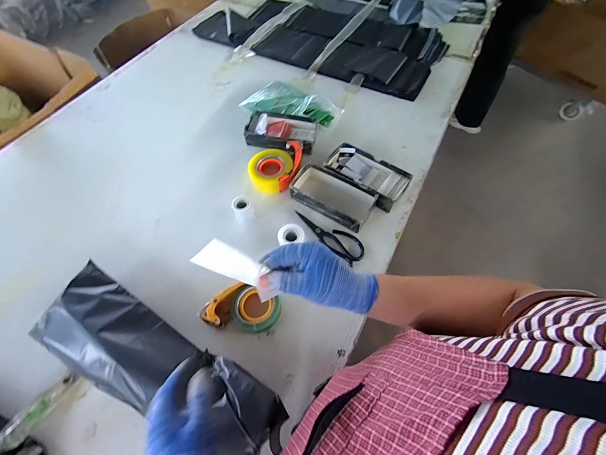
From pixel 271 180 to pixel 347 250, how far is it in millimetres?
284

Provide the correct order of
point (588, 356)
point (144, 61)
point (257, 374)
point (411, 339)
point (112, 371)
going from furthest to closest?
point (144, 61) > point (257, 374) > point (112, 371) > point (411, 339) > point (588, 356)

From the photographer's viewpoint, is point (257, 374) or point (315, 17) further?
point (315, 17)

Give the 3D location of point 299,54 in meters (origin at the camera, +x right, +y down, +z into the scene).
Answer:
(-0.011, -0.624, 1.049)

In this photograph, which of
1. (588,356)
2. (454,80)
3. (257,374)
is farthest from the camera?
(454,80)

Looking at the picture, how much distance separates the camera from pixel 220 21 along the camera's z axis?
113.2cm

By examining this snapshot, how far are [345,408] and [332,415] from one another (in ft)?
0.048

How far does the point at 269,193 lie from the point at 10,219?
710mm

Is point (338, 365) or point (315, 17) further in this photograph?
point (315, 17)

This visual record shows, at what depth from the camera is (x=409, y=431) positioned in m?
0.237

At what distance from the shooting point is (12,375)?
0.574 metres

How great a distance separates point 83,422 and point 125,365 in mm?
157

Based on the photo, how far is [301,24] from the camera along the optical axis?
3.658 ft

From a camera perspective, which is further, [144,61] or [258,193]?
[144,61]

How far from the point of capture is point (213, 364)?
547 millimetres

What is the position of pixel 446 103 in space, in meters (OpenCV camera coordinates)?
(0.449, -0.385, 0.904)

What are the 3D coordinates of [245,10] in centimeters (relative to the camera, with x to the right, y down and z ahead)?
(-24.1, -90.0, 120.5)

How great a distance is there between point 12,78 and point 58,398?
1494mm

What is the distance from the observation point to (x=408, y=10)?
1.118m

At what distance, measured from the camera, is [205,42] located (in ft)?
3.572

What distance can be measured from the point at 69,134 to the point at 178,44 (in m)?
0.504

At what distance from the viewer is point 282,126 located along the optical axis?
0.887 m

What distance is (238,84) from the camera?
100.8cm
